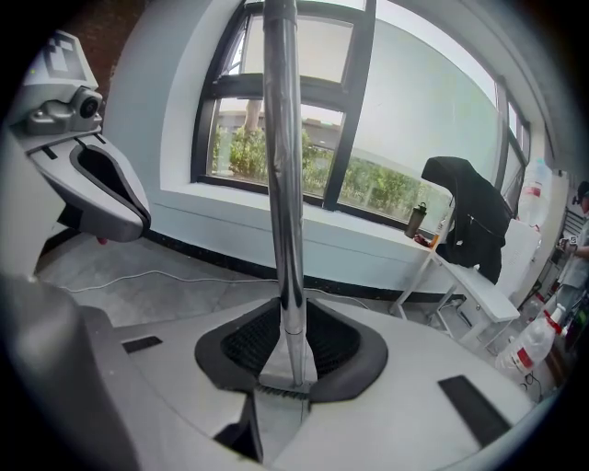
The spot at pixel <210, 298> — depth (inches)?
21
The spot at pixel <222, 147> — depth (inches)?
32
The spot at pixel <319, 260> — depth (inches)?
25
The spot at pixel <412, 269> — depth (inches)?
24
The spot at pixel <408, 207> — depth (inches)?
32
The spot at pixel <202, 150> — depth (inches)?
29
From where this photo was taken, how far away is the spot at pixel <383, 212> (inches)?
33
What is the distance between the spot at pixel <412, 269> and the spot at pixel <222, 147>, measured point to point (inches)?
55
